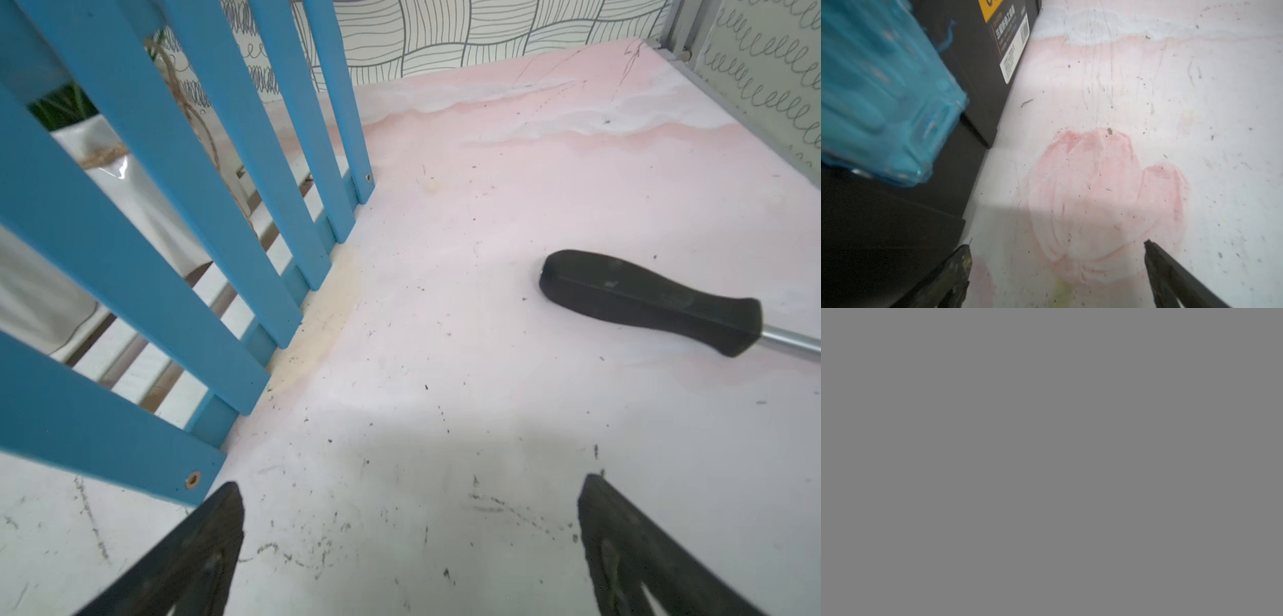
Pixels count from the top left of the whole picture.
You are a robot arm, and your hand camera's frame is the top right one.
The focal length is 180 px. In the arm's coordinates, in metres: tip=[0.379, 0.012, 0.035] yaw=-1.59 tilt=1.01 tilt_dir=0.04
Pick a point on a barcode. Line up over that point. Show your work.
Barcode: at (1025, 32)
Spot straight below the gripper: (1061, 255)
Gap right in the picture: about -0.034 m
Gap up in the picture: about 0.196 m
Picture right, in the arm's axes = (cos(yaw), sin(yaw)) = (cos(-1.59), sin(-1.59)) = (-0.019, -1.000)
Picture up, in the arm's axes = (-sin(yaw), cos(yaw)) = (1.000, -0.019)
Move = gap right * picture right + gap up * picture up = -0.034 * (-0.019, -1.000) + 0.196 * (1.000, -0.019) = (0.197, 0.030) m
Goal = tip + move = (0.379, 0.012) + (0.197, 0.030) = (0.576, 0.042) m
Length of the move = sqrt(0.197^2 + 0.030^2) = 0.199 m
Lined up before the move (within 0.02 m)? 0.199 >= 0.02, so no
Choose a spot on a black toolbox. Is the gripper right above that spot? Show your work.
Black toolbox: at (978, 68)
Spot straight below the gripper: (1061, 255)
Gap right in the picture: about -0.047 m
Gap up in the picture: about 0.096 m
Picture right, in the arm's axes = (cos(yaw), sin(yaw)) = (cos(-1.59), sin(-1.59)) = (-0.019, -1.000)
Picture up, in the arm's axes = (-sin(yaw), cos(yaw)) = (1.000, -0.019)
Move = gap right * picture right + gap up * picture up = -0.047 * (-0.019, -1.000) + 0.096 * (1.000, -0.019) = (0.097, 0.045) m
Goal = tip + move = (0.379, 0.012) + (0.097, 0.045) = (0.476, 0.057) m
Length of the move = sqrt(0.097^2 + 0.045^2) = 0.107 m
Lined up (within 0.02 m)? 0.107 >= 0.02, so no
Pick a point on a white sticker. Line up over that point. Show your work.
White sticker: at (1014, 60)
Spot straight below the gripper: (1061, 255)
Gap right in the picture: about -0.042 m
Gap up in the picture: about 0.153 m
Picture right, in the arm's axes = (cos(yaw), sin(yaw)) = (cos(-1.59), sin(-1.59)) = (-0.019, -1.000)
Picture up, in the arm's axes = (-sin(yaw), cos(yaw)) = (1.000, -0.019)
Move = gap right * picture right + gap up * picture up = -0.042 * (-0.019, -1.000) + 0.153 * (1.000, -0.019) = (0.154, 0.039) m
Goal = tip + move = (0.379, 0.012) + (0.154, 0.039) = (0.533, 0.051) m
Length of the move = sqrt(0.154^2 + 0.039^2) = 0.159 m
Lined up before the move (within 0.02 m)? 0.159 >= 0.02, so no
